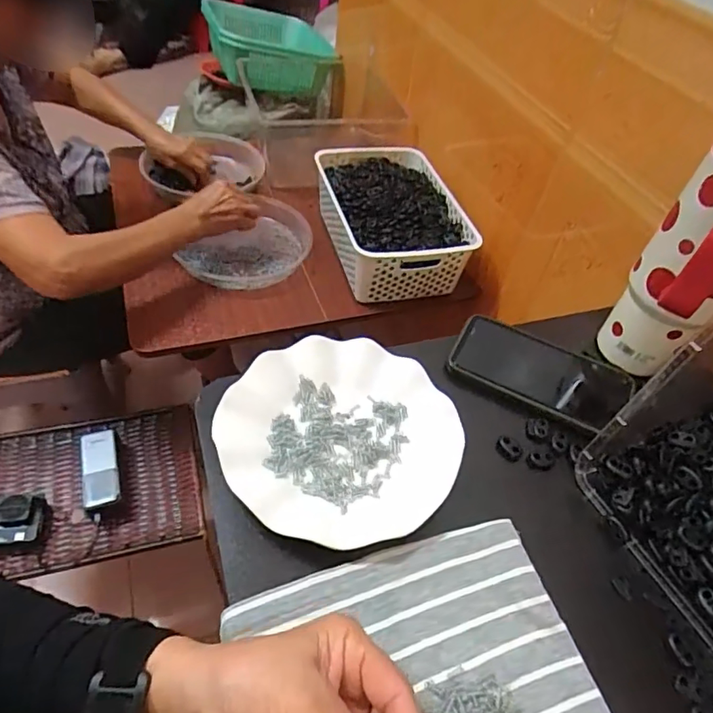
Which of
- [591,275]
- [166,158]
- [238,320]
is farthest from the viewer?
[166,158]

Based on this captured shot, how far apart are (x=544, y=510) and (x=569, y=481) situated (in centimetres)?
3.2

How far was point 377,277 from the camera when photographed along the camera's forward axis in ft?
2.64

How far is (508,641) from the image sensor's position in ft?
1.10

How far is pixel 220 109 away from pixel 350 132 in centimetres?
40.0

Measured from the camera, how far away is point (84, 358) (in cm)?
95.9

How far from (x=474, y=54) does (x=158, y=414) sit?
93.6 centimetres

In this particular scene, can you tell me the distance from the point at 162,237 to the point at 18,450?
44.1cm

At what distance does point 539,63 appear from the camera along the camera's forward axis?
969mm

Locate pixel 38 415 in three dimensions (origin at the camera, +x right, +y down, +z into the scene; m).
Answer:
(-0.637, 0.119, 1.040)

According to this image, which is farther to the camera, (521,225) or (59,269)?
(521,225)

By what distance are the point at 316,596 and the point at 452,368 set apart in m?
0.24

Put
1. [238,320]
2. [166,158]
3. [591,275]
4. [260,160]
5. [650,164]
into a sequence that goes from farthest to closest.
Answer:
[260,160] → [166,158] → [238,320] → [591,275] → [650,164]

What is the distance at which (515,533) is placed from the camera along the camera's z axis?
1.251ft

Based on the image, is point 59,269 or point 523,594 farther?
point 59,269

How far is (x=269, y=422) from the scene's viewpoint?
41.7 centimetres

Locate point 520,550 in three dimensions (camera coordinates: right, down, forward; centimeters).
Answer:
(11.8, 13.9, 37.2)

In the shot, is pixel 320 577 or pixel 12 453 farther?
pixel 12 453

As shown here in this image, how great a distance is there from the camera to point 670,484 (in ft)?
1.28

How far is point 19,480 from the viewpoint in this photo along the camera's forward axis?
849 millimetres

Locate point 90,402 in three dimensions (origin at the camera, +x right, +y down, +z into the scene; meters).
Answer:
(-0.538, 0.092, 1.049)

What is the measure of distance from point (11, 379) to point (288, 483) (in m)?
0.81

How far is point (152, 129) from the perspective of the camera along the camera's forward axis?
973 mm
